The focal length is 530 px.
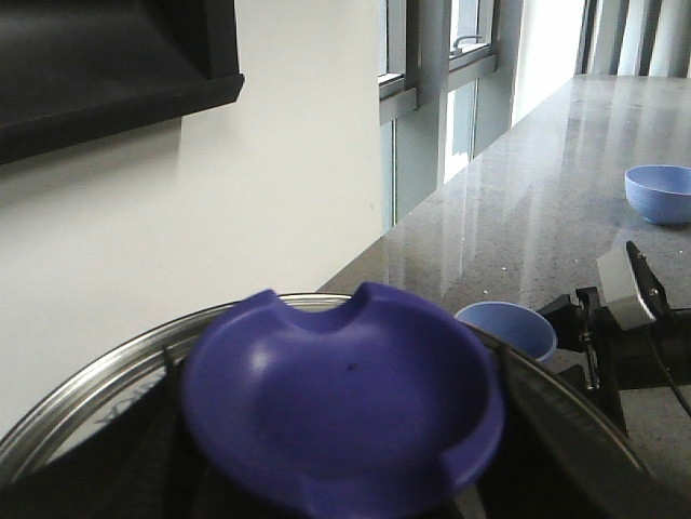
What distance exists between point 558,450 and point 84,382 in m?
0.14

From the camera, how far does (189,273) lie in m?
0.53

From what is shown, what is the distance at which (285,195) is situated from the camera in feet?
2.12

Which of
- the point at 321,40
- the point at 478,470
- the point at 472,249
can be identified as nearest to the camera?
the point at 478,470

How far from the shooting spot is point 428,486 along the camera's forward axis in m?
0.07

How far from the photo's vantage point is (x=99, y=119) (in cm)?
34.9

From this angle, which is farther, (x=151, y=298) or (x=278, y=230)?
(x=278, y=230)

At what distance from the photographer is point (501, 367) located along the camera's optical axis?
0.310 ft

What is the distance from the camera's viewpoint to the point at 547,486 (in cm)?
7.4

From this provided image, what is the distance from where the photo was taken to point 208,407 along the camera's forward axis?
0.283ft

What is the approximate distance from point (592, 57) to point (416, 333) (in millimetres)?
2554

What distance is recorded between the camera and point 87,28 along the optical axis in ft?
1.19

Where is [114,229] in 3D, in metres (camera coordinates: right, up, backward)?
(-0.193, 0.007, -0.448)

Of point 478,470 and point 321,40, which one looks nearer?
point 478,470

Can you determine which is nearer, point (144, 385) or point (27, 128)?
point (144, 385)

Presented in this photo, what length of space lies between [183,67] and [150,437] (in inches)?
15.20

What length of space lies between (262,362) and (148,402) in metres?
0.02

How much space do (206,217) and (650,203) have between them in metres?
0.72

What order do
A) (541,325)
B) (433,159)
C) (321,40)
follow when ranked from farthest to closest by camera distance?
(433,159)
(321,40)
(541,325)

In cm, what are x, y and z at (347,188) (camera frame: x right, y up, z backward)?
(0.2, 7.2, -77.7)

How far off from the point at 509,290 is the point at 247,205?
380mm

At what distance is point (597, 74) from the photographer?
7.527 feet

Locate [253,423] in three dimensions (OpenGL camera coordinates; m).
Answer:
(-0.016, -0.031, -0.090)
